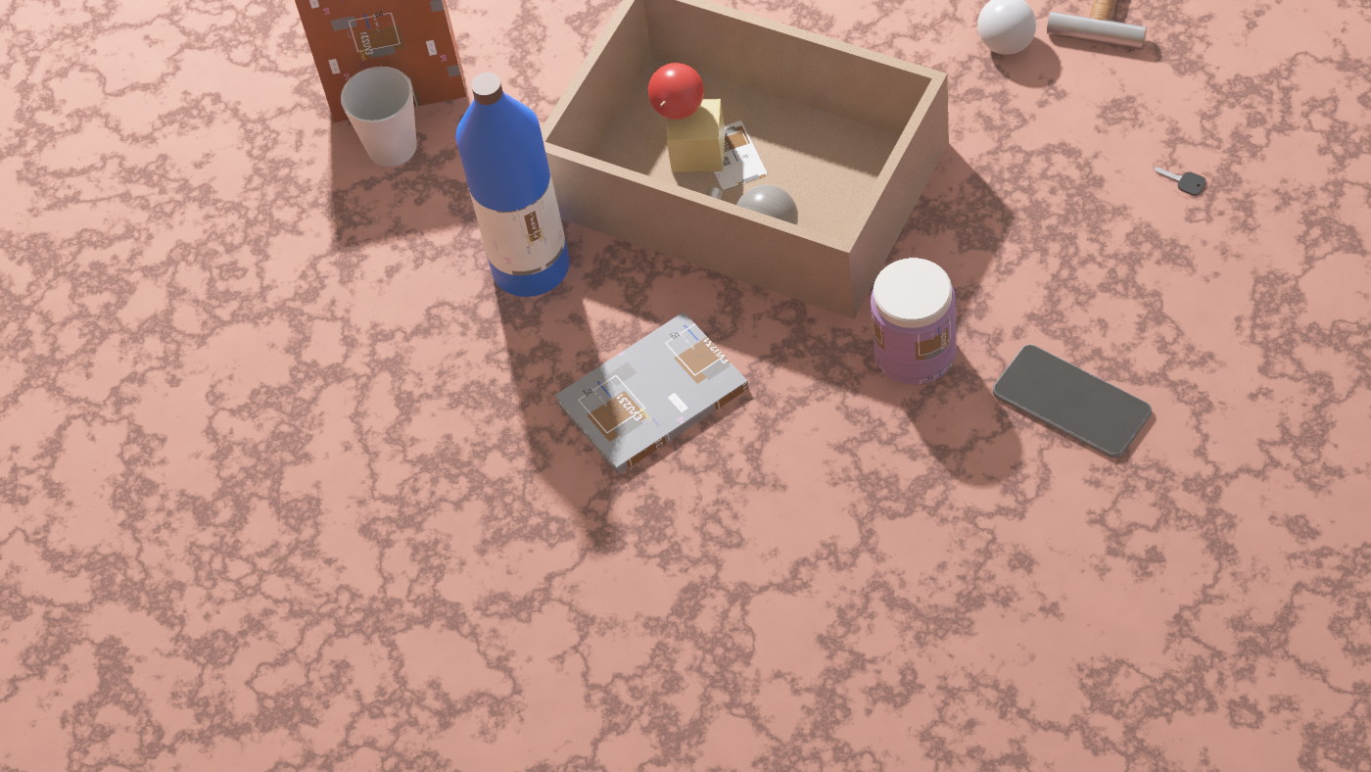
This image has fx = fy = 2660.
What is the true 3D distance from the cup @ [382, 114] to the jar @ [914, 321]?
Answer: 0.72 m
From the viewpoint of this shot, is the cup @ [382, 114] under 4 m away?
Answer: Yes
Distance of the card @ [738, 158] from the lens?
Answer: 3.00 m
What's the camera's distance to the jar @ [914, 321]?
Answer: 2.72 m
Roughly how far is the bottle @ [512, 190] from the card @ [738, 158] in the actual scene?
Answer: 0.34 m
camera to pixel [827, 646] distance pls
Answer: 2.65 m
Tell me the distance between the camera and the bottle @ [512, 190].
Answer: 2.77 m
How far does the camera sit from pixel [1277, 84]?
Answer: 2.99 m
